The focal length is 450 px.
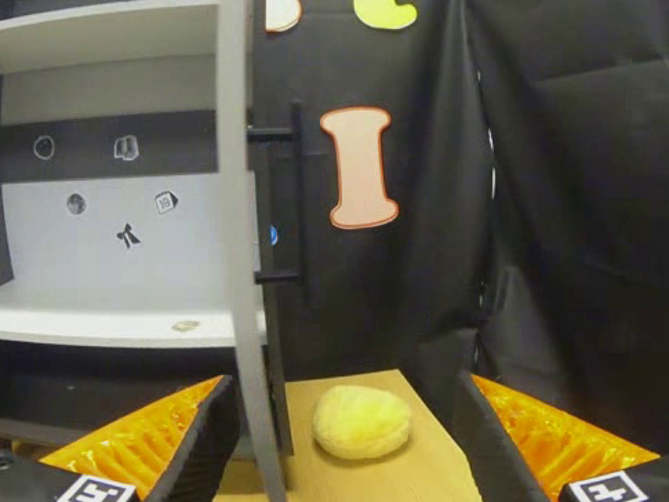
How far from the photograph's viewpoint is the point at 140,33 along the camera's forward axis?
436 mm

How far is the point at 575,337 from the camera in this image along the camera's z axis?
683mm

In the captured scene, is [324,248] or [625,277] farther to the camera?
[324,248]

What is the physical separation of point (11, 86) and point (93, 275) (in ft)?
1.232

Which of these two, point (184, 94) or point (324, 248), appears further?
point (324, 248)

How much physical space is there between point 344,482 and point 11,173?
0.734 m

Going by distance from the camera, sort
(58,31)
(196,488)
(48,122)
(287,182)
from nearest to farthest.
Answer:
(196,488) < (58,31) < (48,122) < (287,182)

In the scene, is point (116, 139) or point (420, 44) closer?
point (116, 139)

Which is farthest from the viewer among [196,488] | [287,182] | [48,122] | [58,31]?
[287,182]

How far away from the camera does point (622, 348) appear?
581 mm

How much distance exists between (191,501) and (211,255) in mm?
589

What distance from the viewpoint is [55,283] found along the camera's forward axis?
0.617 metres

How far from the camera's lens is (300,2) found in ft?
2.488

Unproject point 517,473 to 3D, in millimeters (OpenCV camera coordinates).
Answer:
(41, 60, 85)

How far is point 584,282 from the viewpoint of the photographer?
0.650 m

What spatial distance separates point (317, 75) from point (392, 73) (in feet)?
0.492

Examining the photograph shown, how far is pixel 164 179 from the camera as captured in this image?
0.616 metres

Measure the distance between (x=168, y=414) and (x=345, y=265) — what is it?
760 millimetres

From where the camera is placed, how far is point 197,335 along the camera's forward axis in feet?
1.566

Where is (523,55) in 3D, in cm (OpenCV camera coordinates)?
(33.3, -37.9, 65.6)

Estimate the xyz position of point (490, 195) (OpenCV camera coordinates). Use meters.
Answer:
(0.313, -0.122, 0.846)

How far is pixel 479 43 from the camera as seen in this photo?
0.763 m

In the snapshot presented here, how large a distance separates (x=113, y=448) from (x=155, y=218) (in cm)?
58.4
